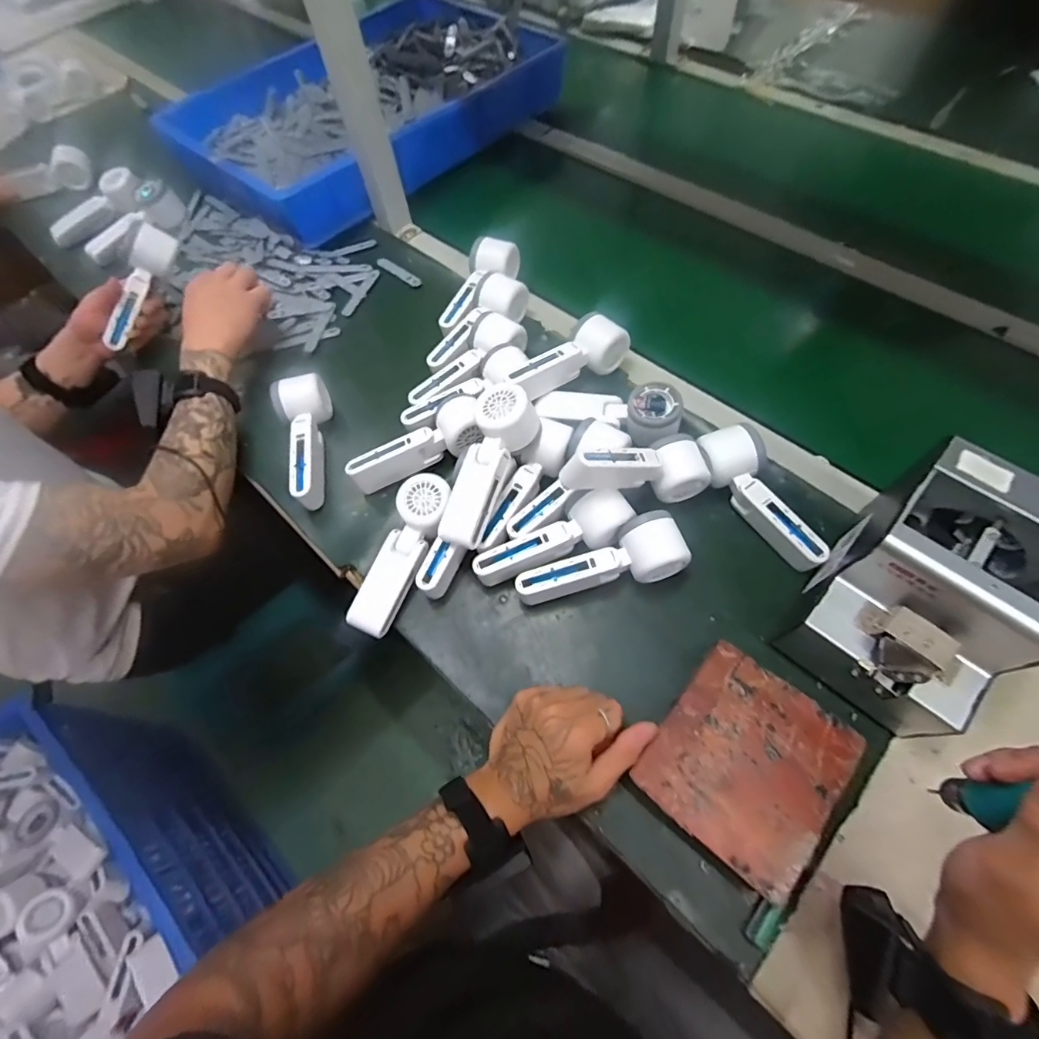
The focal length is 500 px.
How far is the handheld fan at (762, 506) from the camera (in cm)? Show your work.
Edges: (717, 429), (806, 571)
Real span: about 17.1 cm
Span in the image = sqrt((806 - 717)^2 + (571 - 429)^2) = 168 px
Distance = focal length * real span / span in the image = 500 * 17.1 / 168 = 50.9 cm
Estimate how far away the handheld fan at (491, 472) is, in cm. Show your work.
Edges: (517, 384), (467, 549)
Real span: about 17.6 cm
Span in the image = sqrt((517 - 467)^2 + (549 - 384)^2) = 172 px
Distance = focal length * real span / span in the image = 500 * 17.6 / 172 = 51.2 cm
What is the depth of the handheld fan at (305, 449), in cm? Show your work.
Edges: (295, 375), (321, 507)
Real span: about 15.5 cm
Span in the image = sqrt((321 - 295)^2 + (507 - 375)^2) = 135 px
Distance = focal length * real span / span in the image = 500 * 15.5 / 135 = 57.4 cm
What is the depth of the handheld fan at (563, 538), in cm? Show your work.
Edges: (477, 575), (624, 498)
Real span: about 17.1 cm
Span in the image = sqrt((624 - 477)^2 + (575 - 498)^2) = 166 px
Distance = focal length * real span / span in the image = 500 * 17.1 / 166 = 51.5 cm
